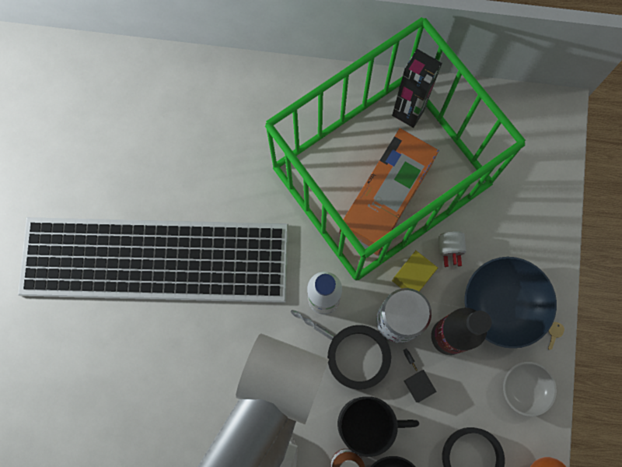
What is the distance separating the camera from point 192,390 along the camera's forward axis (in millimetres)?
1199

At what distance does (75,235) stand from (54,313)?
13.1 cm

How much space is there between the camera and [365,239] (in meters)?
1.184

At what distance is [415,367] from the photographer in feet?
3.933

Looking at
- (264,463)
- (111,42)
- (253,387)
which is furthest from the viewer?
(111,42)

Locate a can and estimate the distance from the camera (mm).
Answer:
(403, 315), 1113 mm

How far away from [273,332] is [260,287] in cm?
7.6

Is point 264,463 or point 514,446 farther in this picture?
point 514,446

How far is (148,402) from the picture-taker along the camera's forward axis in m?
1.196

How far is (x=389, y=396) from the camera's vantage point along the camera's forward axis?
1196 mm

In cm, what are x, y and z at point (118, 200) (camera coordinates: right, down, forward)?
(-32.3, -5.6, 126.7)

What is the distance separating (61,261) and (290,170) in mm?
407

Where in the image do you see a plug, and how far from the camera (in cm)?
(452, 247), 120.7 cm

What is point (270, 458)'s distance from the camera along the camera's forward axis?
969 millimetres

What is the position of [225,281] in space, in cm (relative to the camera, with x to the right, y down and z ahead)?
(-13.8, 7.7, 122.0)

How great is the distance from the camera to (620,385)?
6.760 feet

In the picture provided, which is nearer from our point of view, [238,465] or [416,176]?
[238,465]

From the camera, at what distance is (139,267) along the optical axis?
1.225 meters

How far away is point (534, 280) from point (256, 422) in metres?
0.607
